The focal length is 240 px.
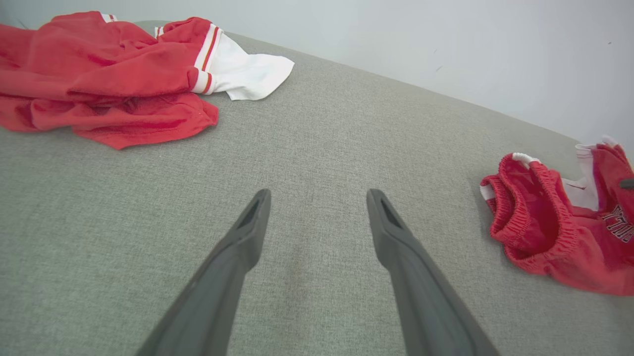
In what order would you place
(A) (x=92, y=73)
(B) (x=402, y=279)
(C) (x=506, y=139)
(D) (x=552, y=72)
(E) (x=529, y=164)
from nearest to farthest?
(B) (x=402, y=279) → (A) (x=92, y=73) → (E) (x=529, y=164) → (C) (x=506, y=139) → (D) (x=552, y=72)

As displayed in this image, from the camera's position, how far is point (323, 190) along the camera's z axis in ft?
0.68

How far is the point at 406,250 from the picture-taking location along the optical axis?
72 mm

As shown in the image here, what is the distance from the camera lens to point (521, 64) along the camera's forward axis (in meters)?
0.57

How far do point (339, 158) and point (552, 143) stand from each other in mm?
467

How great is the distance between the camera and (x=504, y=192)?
8.70 inches

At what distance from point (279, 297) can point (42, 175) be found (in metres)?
0.19

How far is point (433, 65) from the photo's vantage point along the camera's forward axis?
1.907 ft

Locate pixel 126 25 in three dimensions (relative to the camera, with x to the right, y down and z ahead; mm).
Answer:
(-206, -159, 254)

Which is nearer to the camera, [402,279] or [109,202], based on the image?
[402,279]

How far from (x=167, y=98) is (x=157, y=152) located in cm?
5.7

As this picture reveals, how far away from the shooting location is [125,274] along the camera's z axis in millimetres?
147

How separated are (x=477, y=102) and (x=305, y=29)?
495 millimetres

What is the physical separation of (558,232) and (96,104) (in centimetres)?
38.4

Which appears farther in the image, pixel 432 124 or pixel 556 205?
pixel 432 124

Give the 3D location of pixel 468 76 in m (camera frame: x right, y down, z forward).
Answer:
(0.387, -0.239, 0.596)

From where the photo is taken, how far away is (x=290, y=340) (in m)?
0.15

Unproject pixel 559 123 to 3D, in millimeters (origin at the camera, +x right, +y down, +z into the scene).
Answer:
(726, -141, 684)

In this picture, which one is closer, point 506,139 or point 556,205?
point 556,205

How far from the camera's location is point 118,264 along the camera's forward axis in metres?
0.15

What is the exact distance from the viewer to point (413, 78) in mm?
607

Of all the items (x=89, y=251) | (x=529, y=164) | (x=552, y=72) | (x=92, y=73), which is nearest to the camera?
(x=89, y=251)

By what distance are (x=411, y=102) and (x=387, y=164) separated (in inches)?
6.47
